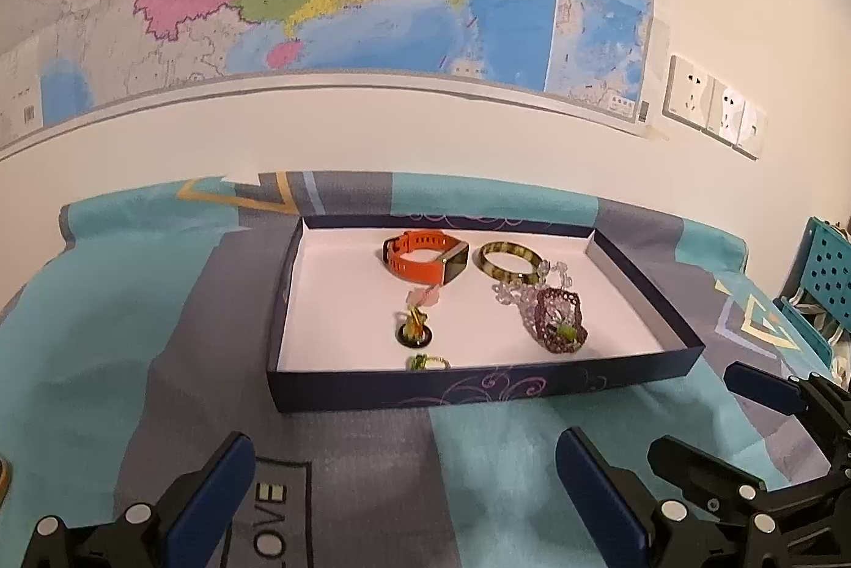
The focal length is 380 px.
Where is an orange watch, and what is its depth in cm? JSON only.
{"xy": [443, 270], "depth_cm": 27.8}
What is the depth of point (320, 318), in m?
0.251
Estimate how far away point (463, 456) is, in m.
0.181
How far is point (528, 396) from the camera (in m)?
0.209
